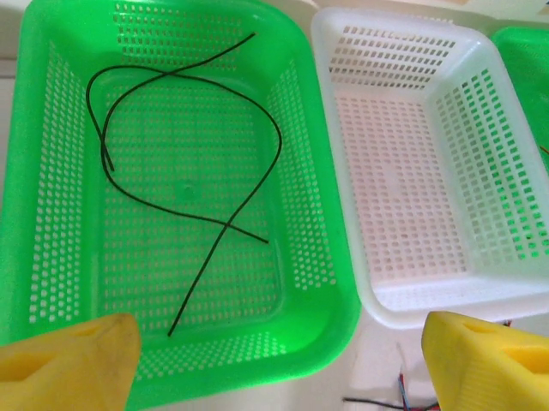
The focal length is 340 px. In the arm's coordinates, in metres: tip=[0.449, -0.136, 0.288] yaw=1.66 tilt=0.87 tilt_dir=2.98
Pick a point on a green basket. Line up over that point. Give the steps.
Green basket: at (271, 312)
Where the gripper would land: (206, 338)
Offset right in the image ≈ 0.066 m
Offset up in the image ≈ 0.024 m
Image right, in the arm's axes = (cos(yaw), sin(yaw)) = (cos(1.66), sin(1.66)) = (-0.089, 0.996)
Image up, in the arm's axes = (-sin(yaw), cos(yaw)) = (-0.996, -0.089)
Move = offset right × image right + offset up × image up = 0.066 × (-0.089, 0.996) + 0.024 × (-0.996, -0.089) = (-0.030, 0.064) m
New position = tip + move = (0.449, -0.136) + (-0.030, 0.064) = (0.419, -0.072) m
Length of the move = √((-0.030)² + 0.064²) = 0.071 m
Lined up before the move (within 0.02 m)? 0.071 ≥ 0.02, so no
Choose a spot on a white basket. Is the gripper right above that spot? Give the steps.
White basket: at (443, 180)
Where the gripper would land: (206, 338)
Offset right in the image ≈ 0.312 m
Offset up in the image ≈ 0.204 m
Image right, in the arm's axes = (cos(yaw), sin(yaw)) = (cos(1.66), sin(1.66)) = (-0.089, 0.996)
Image up, in the arm's axes = (-sin(yaw), cos(yaw)) = (-0.996, -0.089)
Move = offset right × image right + offset up × image up = 0.312 × (-0.089, 0.996) + 0.204 × (-0.996, -0.089) = (-0.231, 0.293) m
New position = tip + move = (0.449, -0.136) + (-0.231, 0.293) = (0.218, 0.157) m
Length of the move = √((-0.231)² + 0.293²) = 0.373 m
Lined up (within 0.02 m)? 0.373 ≥ 0.02, so no
